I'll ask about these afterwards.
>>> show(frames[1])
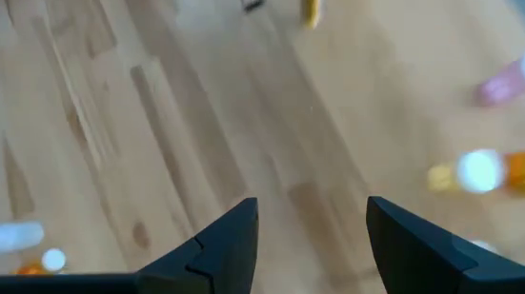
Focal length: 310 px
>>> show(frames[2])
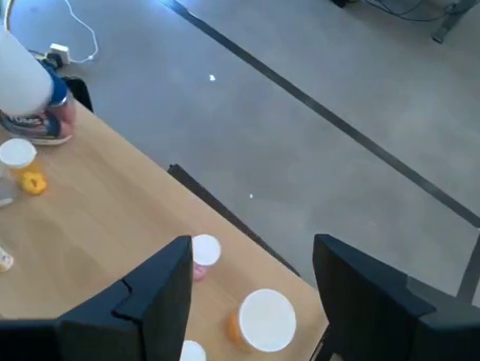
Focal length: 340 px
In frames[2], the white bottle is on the left.
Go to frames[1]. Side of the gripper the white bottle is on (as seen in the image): left
